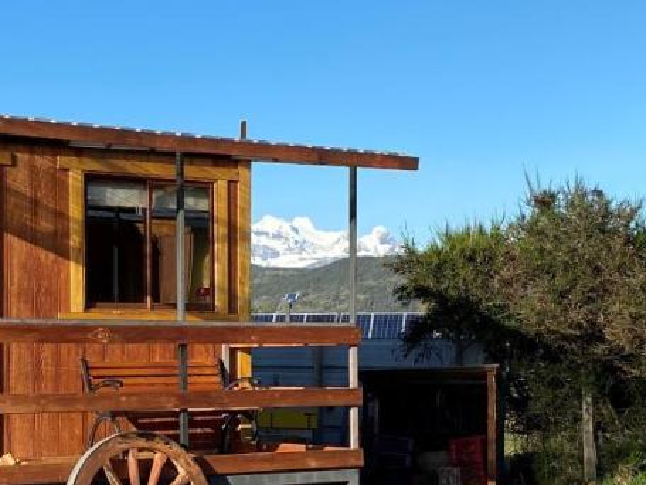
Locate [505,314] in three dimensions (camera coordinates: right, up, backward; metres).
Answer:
(1.86, -0.73, -17.63)

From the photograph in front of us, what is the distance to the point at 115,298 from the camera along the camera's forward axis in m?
12.0

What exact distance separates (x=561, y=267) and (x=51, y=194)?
23.6 ft

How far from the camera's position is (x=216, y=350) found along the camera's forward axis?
12290mm

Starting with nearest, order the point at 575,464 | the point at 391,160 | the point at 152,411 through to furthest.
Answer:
the point at 152,411 < the point at 391,160 < the point at 575,464

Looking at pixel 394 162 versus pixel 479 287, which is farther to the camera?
pixel 479 287

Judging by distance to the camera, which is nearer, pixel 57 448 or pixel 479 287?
pixel 57 448

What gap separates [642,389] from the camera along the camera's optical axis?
55.4ft

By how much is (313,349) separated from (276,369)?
0.82m

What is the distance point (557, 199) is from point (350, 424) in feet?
21.8

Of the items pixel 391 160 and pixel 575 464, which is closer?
pixel 391 160

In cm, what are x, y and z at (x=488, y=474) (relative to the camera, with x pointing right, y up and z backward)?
(159, -226, -1672)

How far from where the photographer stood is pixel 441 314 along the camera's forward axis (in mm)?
18381

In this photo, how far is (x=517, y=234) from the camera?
1810 cm

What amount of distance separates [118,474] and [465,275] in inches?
335

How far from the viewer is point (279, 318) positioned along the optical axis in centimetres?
2589

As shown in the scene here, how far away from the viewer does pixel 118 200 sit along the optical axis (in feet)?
39.3

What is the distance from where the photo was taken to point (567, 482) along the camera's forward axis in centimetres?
1688

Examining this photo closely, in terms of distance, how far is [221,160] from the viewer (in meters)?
12.5

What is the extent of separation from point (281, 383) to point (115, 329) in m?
10.9

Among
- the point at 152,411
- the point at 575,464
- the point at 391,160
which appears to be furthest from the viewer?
the point at 575,464

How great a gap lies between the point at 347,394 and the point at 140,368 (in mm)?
1487

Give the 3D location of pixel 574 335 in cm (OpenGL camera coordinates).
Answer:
(248, -91, -1707)
